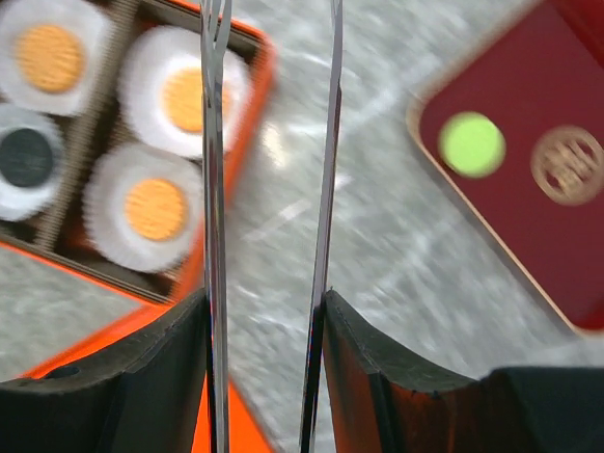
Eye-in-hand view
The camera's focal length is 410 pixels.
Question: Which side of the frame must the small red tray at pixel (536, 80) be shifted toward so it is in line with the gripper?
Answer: Left.

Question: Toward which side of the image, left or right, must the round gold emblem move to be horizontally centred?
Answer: Left.

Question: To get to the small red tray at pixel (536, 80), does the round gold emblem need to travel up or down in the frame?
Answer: Up.

